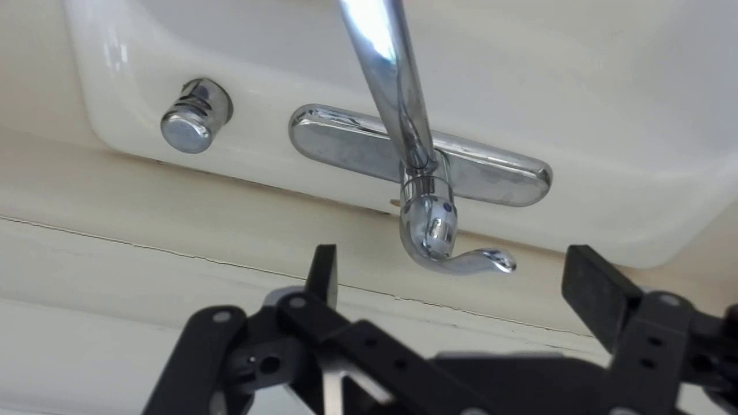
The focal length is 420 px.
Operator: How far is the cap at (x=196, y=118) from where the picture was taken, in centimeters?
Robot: 34.0 centimeters.
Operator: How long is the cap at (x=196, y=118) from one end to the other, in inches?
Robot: 2.7 inches.
